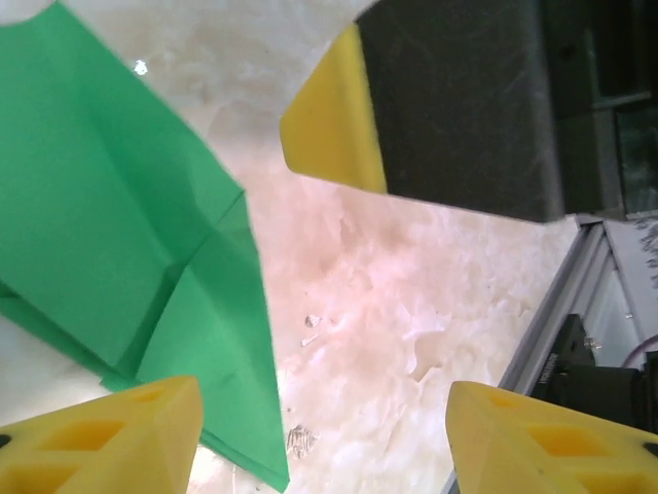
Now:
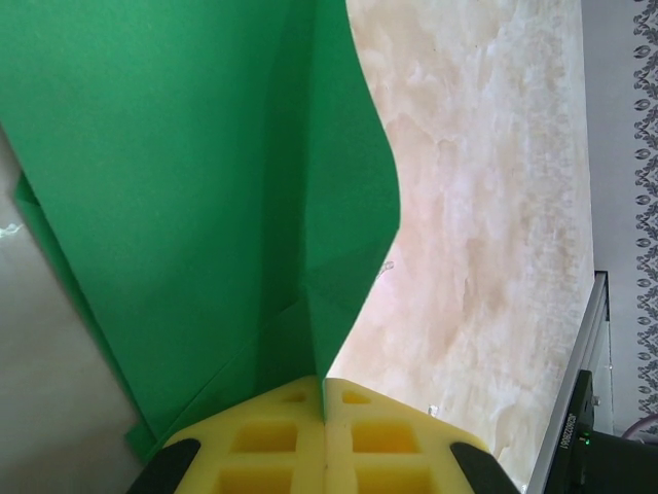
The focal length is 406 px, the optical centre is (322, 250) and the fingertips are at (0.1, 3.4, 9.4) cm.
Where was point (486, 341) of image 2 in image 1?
[384, 272]
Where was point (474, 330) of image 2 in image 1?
[362, 261]
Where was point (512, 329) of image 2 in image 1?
[426, 265]
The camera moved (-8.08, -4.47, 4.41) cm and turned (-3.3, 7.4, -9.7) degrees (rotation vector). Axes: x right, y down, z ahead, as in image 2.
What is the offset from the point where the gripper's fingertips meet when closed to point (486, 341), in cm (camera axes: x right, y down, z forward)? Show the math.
In image 1: (384, 272)
Lens distortion: small
Corrected for the turn = (384, 272) rotated by (3.3, -7.4, 9.7) degrees = (329, 254)
Disparity in x = 329 - 486 = -157 px
Pixels from centre = 329 - 322 = 7 px
Depth = (focal length * move right - pixels from centre * move ahead) / disparity = (406 * (-8.08) - 7 * 4.41) / (-157) = (-3280.48 - 30.87) / (-157) = -3311.35 / (-157) = 21.1 cm
Right of the camera = (x - centre x) * depth / focal length = (486 - 322) * 21.1 / 406 = 8.5 cm
Down from the camera = (y - centre y) * depth / focal length = (341 - 250) * 21.1 / 406 = 4.7 cm
From the fingertips = (right, down, depth) - fingertips = (8.5, 4.7, 21.1) - (0.1, 3.4, 9.4) = (8.4, 1.3, 11.7) cm
Between the fingers? no
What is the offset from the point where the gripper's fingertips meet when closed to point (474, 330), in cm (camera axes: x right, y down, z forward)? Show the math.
In image 1: (362, 261)
Lens distortion: small
Corrected for the turn = (362, 261) rotated by (3.3, -7.4, 9.7) degrees = (309, 240)
Disparity in x = 309 - 474 = -165 px
Pixels from centre = 309 - 322 = -13 px
Depth = (focal length * move right - pixels from centre * move ahead) / disparity = (406 * (-8.08) - (-13) * 4.41) / (-165) = (-3280.48 - (-57.33)) / (-165) = -3223.15 / (-165) = 19.5 cm
Right of the camera = (x - centre x) * depth / focal length = (474 - 322) * 19.5 / 406 = 7.3 cm
Down from the camera = (y - centre y) * depth / focal length = (330 - 250) * 19.5 / 406 = 3.8 cm
From the fingertips = (right, down, depth) - fingertips = (7.3, 3.8, 19.5) - (0.1, 3.4, 9.4) = (7.2, 0.4, 10.1) cm
Between the fingers? no
